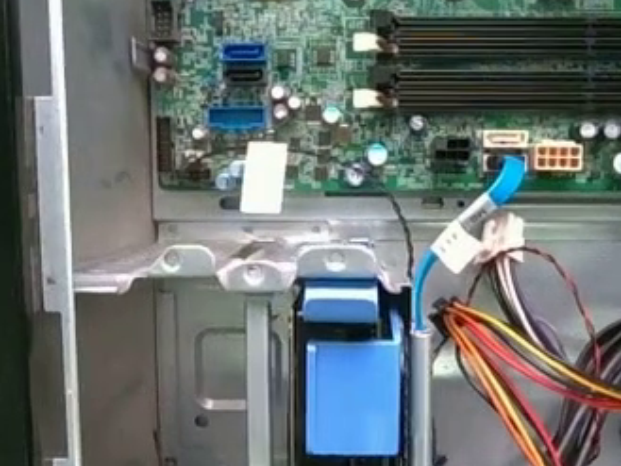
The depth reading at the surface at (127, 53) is 28 cm.
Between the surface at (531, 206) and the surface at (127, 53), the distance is 17 cm.
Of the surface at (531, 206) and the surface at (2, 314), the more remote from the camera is the surface at (531, 206).
